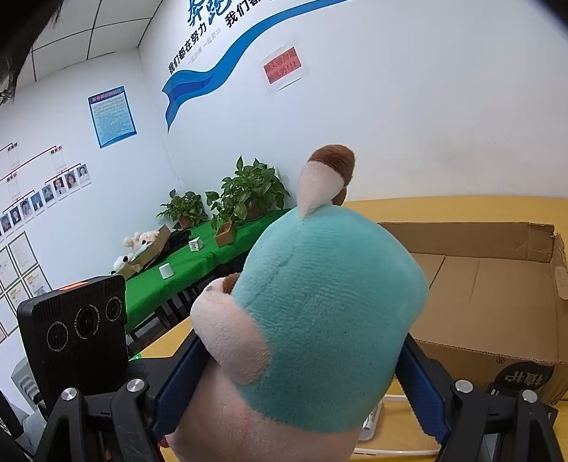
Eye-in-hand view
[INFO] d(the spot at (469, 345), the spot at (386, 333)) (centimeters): 30
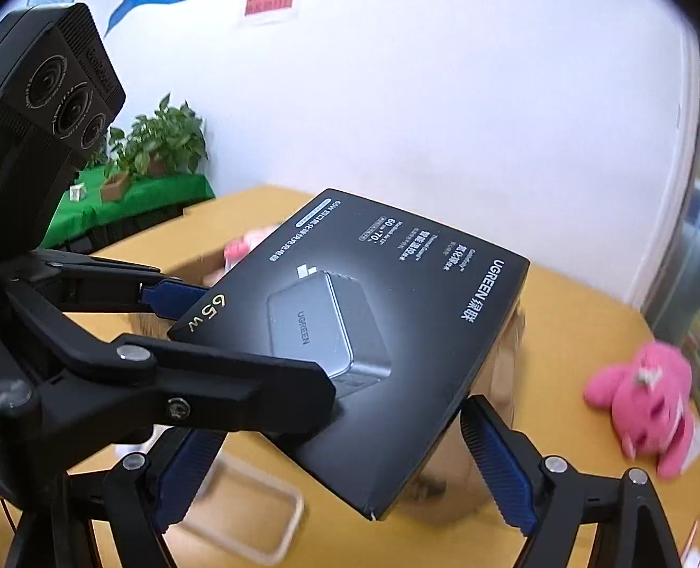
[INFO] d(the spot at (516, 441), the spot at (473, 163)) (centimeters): 92
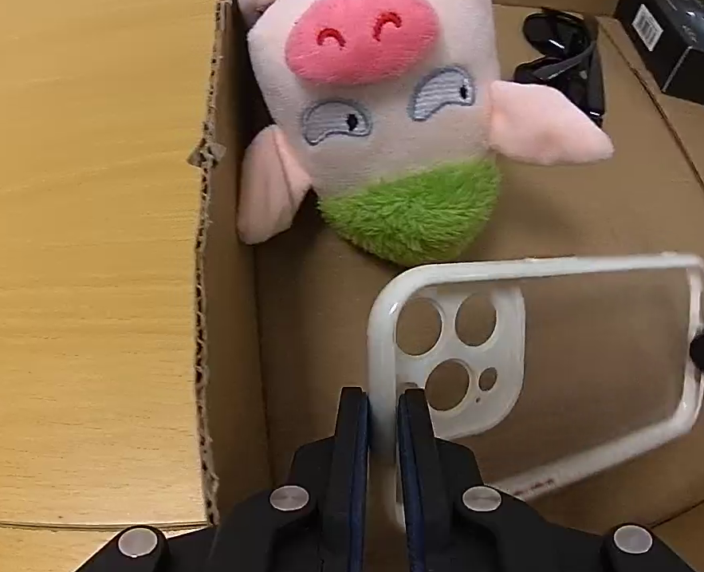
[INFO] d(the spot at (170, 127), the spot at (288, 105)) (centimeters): 12
